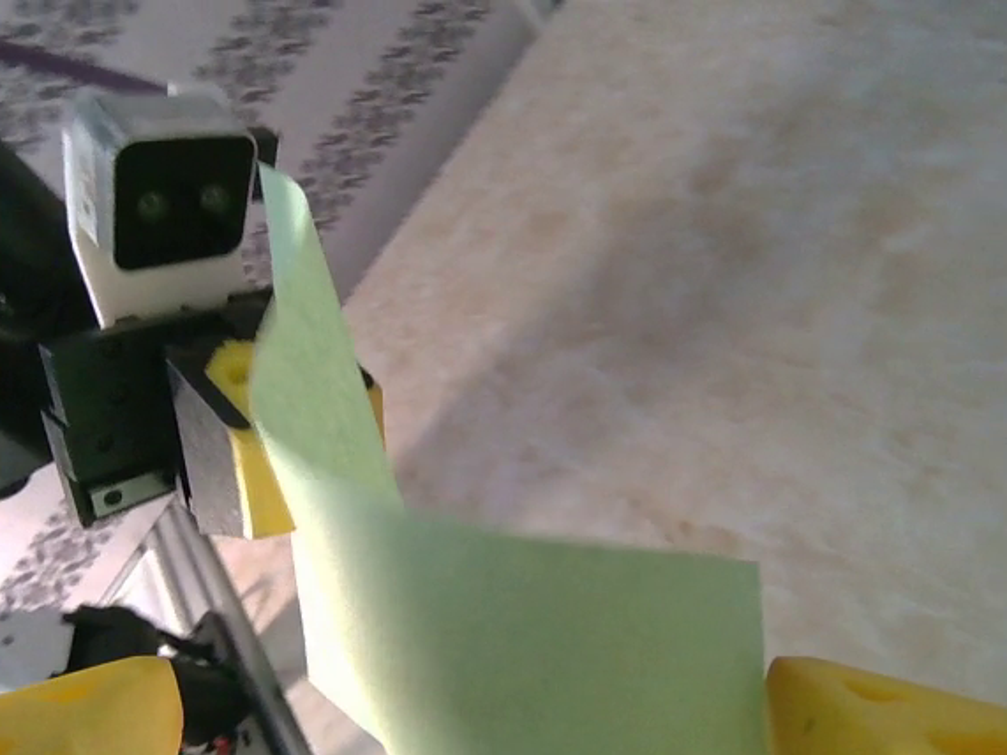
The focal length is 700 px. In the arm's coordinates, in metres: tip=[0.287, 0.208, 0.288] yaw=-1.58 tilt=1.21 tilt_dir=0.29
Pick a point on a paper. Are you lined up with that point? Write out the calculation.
Paper: at (559, 692)
Spot straight below the gripper: (472, 693)
Gap right in the image ≈ 0.012 m
Gap up in the image ≈ -0.002 m
Image right, in the arm's axes = (cos(yaw), sin(yaw)) = (cos(-1.58), sin(-1.58)) = (-0.009, -1.000)
Image up, in the arm's axes = (-sin(yaw), cos(yaw)) = (1.000, -0.009)
Move = gap right × image right + gap up × image up = 0.012 × (-0.009, -1.000) + (-0.002) × (1.000, -0.009) = (-0.002, -0.012) m
Goal = tip + move = (0.287, 0.208) + (-0.002, -0.012) = (0.285, 0.196) m
Distance to move = √((-0.002)² + (-0.012)²) = 0.012 m
Lined up (within 0.02 m)? 0.012 < 0.02, so yes
